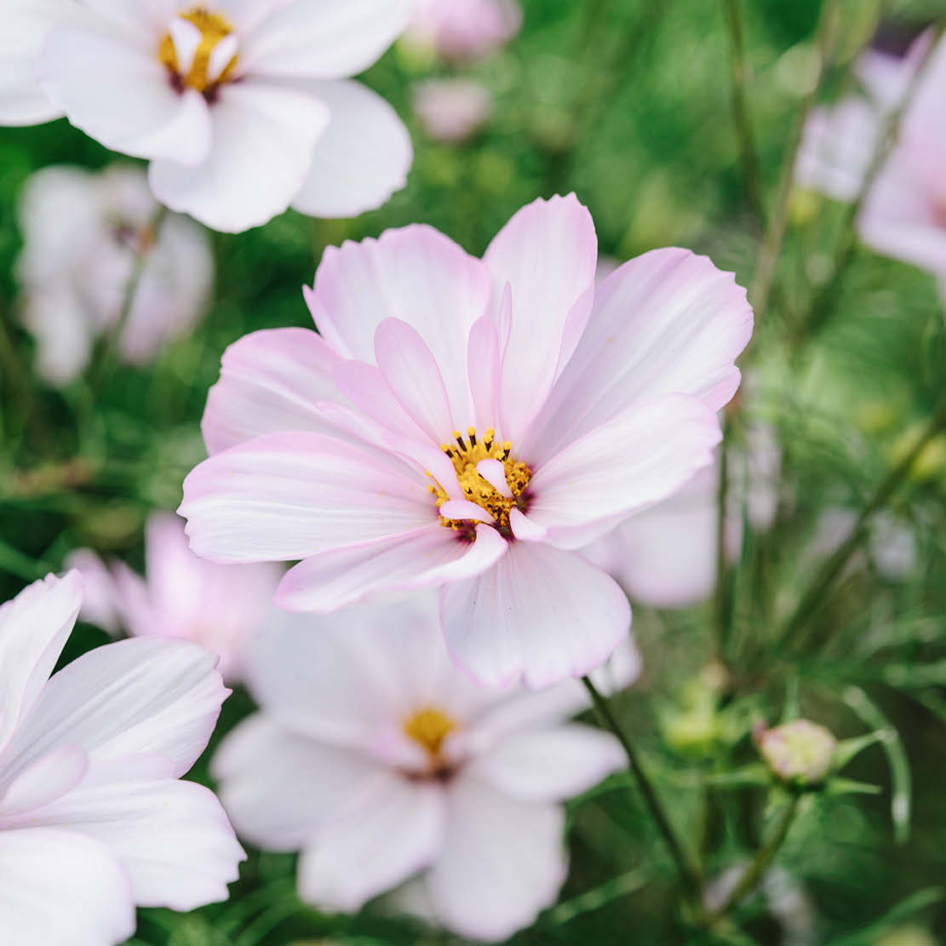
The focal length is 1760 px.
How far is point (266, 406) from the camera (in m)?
0.232
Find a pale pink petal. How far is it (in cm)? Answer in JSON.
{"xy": [299, 497], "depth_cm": 22.1}
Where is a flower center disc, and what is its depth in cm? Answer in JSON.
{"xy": [478, 483], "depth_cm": 23.4}
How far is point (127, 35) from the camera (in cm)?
26.6
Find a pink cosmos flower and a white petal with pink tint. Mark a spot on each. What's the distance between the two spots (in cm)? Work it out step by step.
Pink cosmos flower: pixel (468, 432), depth ≈ 23.9 cm
White petal with pink tint: pixel (540, 298), depth ≈ 23.1 cm
Difference across the image ≈ 2.0 cm
Depth difference = 23.9 − 23.1 = 0.8 cm
Total distance = √(difference across the image² + depth difference²) = √(2.0² + 0.8²) = 2.2 cm
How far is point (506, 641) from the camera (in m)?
0.211
